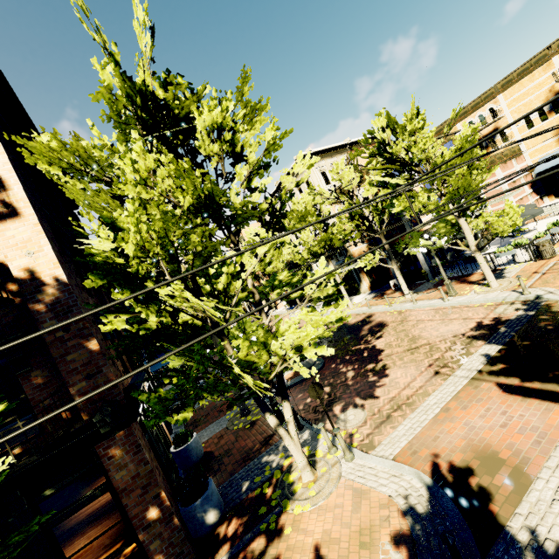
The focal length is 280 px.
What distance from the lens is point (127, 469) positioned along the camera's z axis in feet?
20.1

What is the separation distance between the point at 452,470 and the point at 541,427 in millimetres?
2099

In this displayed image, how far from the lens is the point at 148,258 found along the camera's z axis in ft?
16.9

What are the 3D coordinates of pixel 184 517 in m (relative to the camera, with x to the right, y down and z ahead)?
(-2.34, 5.88, 6.90)

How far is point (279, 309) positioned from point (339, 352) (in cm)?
2930

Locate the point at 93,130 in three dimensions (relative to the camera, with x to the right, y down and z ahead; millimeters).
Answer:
(-4667, -3744, 7027)

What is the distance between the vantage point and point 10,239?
6.06 meters

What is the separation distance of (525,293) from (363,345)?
23.5 feet

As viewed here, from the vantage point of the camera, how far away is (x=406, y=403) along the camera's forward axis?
8672mm

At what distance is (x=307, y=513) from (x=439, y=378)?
5.73 meters

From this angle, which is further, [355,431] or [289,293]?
[355,431]

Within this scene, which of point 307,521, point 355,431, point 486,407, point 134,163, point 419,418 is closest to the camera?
point 134,163

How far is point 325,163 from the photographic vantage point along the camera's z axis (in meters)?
27.0

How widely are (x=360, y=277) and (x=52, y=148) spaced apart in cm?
2443

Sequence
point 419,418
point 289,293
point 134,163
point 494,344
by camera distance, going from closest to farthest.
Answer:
point 289,293 → point 134,163 → point 419,418 → point 494,344

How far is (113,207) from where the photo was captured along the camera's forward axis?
5965 millimetres

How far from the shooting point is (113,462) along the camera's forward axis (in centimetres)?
606

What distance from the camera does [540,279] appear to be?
1255cm

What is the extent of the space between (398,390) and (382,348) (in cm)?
403

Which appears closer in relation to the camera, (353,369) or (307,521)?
(307,521)

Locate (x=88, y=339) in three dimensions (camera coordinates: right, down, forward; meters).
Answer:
(-4.31, 1.35, 6.31)

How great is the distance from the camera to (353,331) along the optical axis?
1772cm

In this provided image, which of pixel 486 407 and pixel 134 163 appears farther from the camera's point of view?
pixel 486 407
